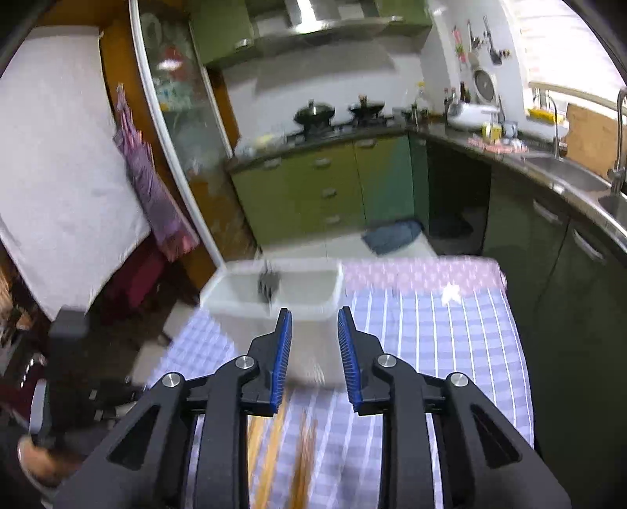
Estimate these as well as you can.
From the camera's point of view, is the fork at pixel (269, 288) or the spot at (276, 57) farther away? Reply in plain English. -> My answer is the spot at (276, 57).
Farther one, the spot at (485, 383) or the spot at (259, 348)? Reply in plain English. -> It would be the spot at (485, 383).
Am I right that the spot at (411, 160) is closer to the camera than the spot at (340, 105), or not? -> Yes.
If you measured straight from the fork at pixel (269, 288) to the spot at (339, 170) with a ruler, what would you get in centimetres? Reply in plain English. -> About 149.5 cm, straight-line.
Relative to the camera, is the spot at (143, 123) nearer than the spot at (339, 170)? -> Yes.
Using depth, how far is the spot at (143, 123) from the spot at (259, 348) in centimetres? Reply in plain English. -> My estimate is 135.9 cm.
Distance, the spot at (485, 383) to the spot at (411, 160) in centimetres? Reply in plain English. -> Roughly 163.2 cm in a straight line.
